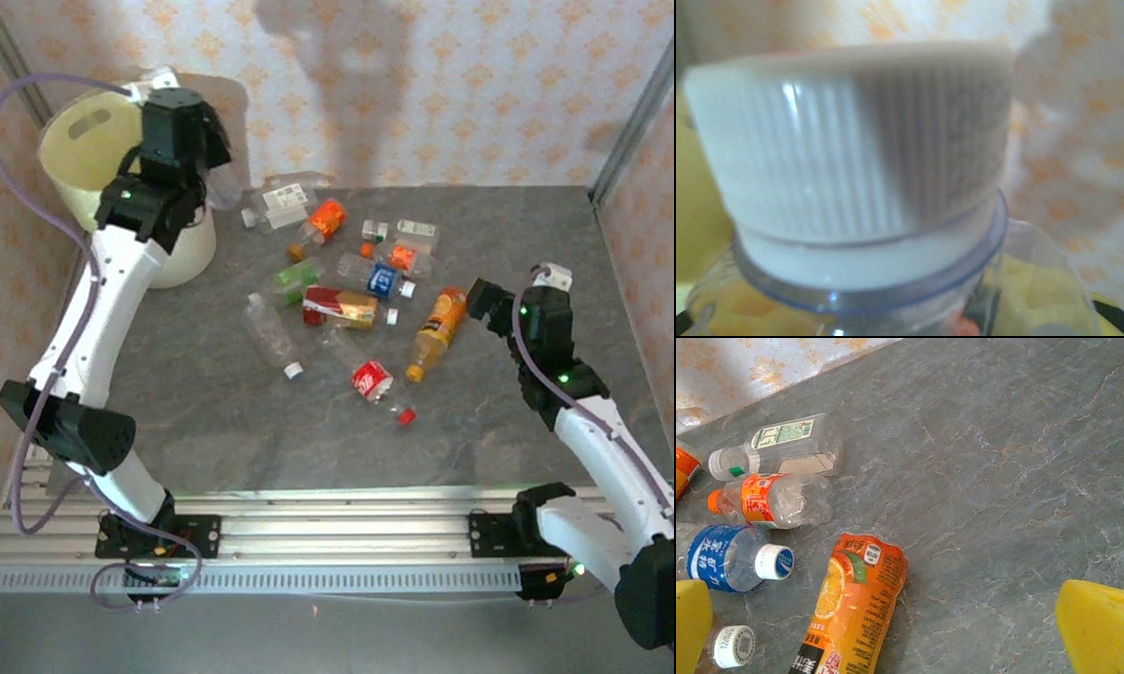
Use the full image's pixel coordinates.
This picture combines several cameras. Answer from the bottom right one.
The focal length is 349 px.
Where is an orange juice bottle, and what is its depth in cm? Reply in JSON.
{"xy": [853, 612], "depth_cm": 24.4}
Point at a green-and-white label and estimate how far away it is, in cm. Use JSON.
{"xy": [787, 433], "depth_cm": 38.4}
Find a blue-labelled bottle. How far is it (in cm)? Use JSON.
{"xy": [718, 554], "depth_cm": 30.6}
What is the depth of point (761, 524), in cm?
35.8
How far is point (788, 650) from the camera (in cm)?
30.0
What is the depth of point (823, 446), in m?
0.378
